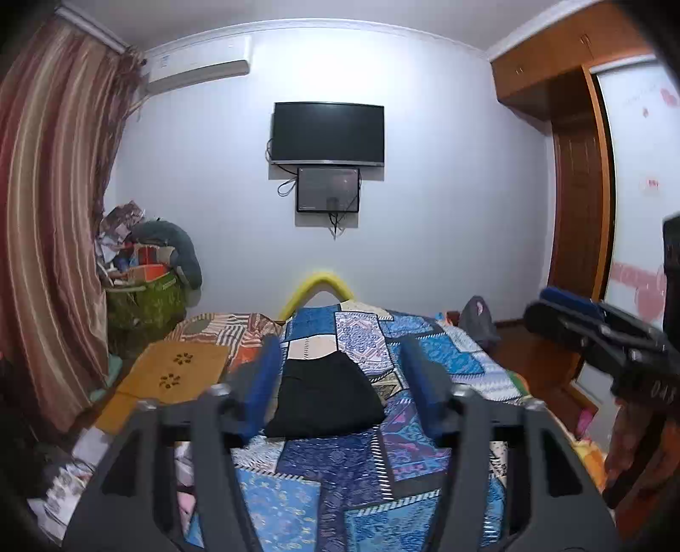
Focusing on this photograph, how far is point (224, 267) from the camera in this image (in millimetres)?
1692

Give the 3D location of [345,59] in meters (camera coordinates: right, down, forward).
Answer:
(0.028, -1.545, 1.413)

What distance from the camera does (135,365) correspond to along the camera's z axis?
26.11 inches

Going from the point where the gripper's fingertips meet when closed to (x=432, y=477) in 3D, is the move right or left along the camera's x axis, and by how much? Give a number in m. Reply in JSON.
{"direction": "right", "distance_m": 0.149}

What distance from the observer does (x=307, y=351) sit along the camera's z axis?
83.1cm

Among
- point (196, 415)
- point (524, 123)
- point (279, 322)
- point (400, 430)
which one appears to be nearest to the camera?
point (196, 415)

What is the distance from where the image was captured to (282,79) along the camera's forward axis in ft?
4.643

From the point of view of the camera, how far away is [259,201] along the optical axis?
162.1 cm

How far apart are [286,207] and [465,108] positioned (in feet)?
5.212

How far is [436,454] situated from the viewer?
0.376 m

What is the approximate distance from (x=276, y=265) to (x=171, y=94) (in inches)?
63.82

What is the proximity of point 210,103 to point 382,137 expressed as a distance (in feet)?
4.114

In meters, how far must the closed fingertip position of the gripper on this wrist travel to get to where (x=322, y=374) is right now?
0.552

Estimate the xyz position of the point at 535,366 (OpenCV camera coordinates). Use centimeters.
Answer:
(147.0, 70.1, 148.6)

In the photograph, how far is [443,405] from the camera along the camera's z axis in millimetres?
72

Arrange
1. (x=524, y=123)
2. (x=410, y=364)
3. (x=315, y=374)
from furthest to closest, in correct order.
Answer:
(x=524, y=123), (x=315, y=374), (x=410, y=364)

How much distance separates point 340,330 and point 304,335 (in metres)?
0.132

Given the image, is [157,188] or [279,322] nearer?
[279,322]

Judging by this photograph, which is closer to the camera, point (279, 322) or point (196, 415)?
point (196, 415)

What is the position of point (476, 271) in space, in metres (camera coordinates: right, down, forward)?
(1.092, -0.023, 1.913)

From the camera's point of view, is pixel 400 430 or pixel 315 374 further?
pixel 315 374

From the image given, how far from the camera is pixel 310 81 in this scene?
1.442 meters

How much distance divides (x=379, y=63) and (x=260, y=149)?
108.9cm

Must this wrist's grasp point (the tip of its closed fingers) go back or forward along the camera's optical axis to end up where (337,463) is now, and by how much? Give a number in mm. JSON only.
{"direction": "forward", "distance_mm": 271}

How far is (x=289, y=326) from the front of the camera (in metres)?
1.039

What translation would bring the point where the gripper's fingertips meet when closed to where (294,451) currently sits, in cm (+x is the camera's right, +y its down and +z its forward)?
(-9.4, 32.1, 30.0)

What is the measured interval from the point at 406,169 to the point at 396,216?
340 millimetres
